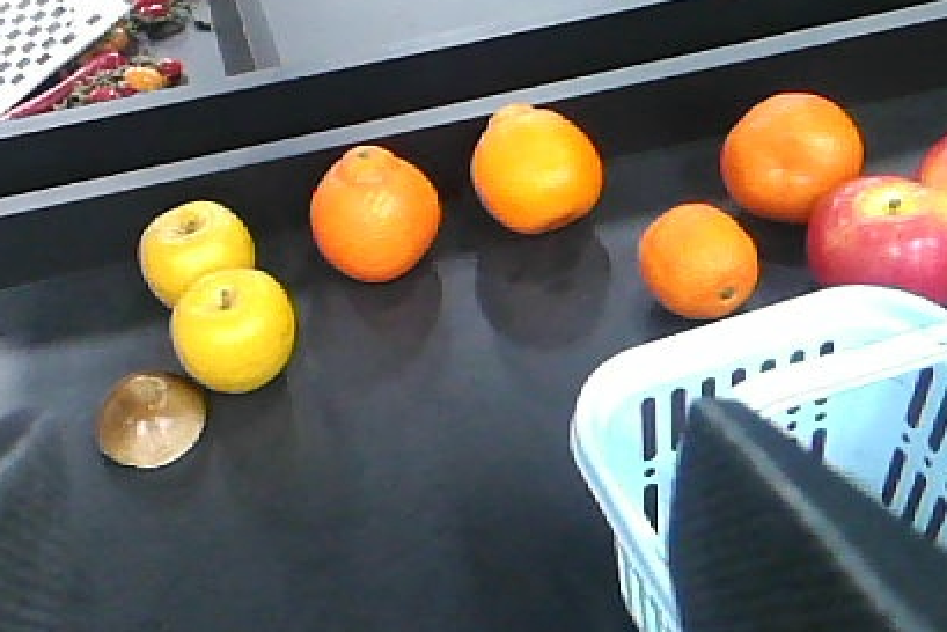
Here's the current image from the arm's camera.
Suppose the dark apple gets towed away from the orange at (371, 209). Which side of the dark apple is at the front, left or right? right
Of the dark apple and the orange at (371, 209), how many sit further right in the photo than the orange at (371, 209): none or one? one
